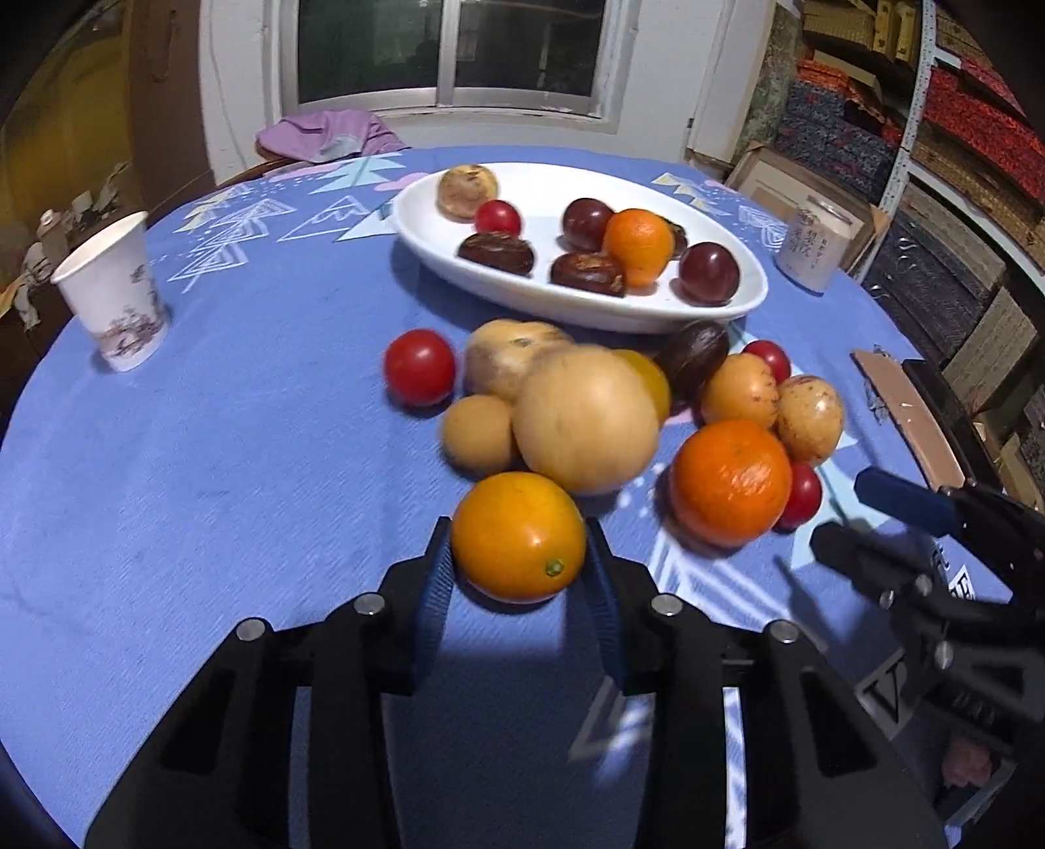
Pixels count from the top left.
A time-of-flight sensor at the camera times light round trips. Which gives the shorter round trip: the orange near x=516, y=531 or the dark fruit near x=709, y=272?
the orange

Using pixel coordinates with the origin at the top-left corner, does the pale speckled fruit near x=810, y=420 have a smaller x value than the orange near x=516, y=531?
no

Would light from a torch held at the orange near x=516, y=531 have to travel right or left across the picture to reach the dark fruit near x=709, y=272?
right

Which border of the frame, right or left, lies nearest the dark fruit near x=709, y=272?
right

If someone denied that the dark fruit near x=709, y=272 is farther from the camera than the pale speckled fruit near x=810, y=420, would they be wrong or right?
wrong

